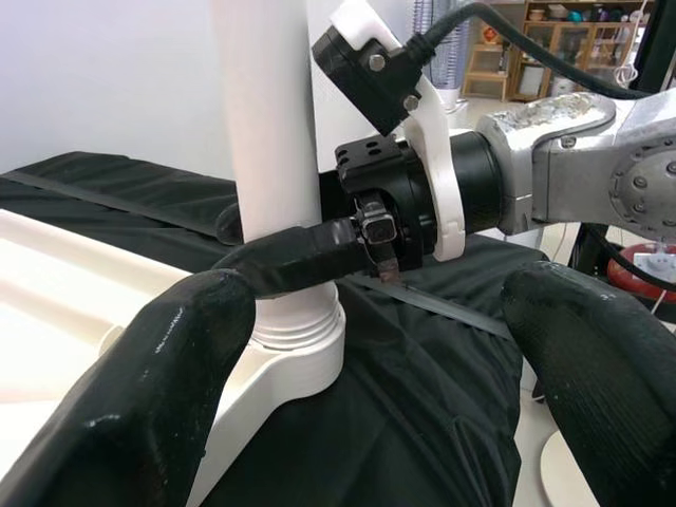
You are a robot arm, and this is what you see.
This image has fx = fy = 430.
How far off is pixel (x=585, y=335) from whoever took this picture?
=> 0.073 metres.
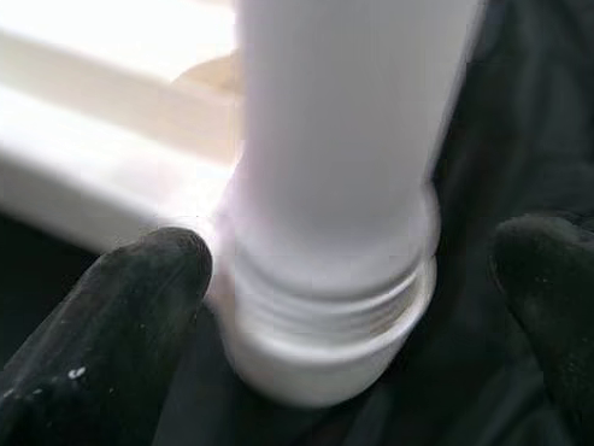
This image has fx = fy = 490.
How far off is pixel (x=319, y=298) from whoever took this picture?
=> 0.097 metres.
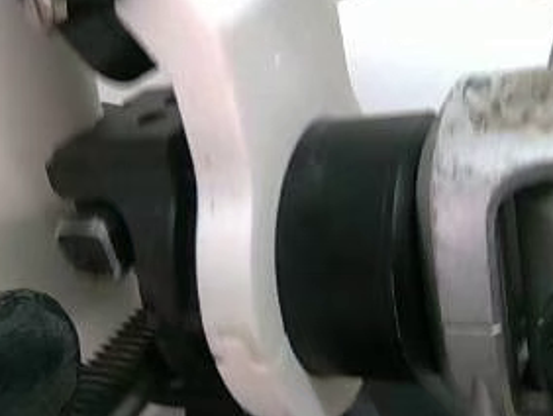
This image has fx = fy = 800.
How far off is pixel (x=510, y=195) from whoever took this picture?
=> 0.110 metres.
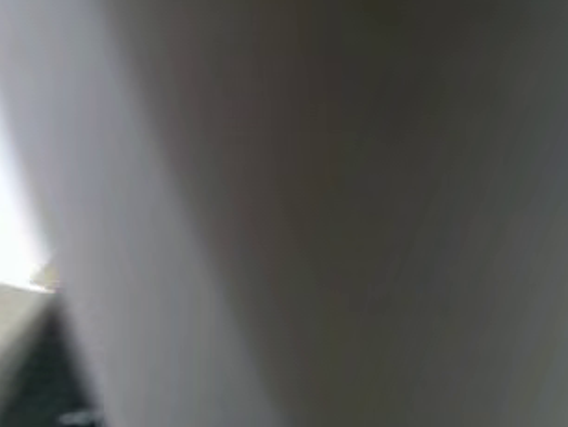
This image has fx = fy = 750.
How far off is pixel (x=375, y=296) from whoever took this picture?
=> 0.062 metres.
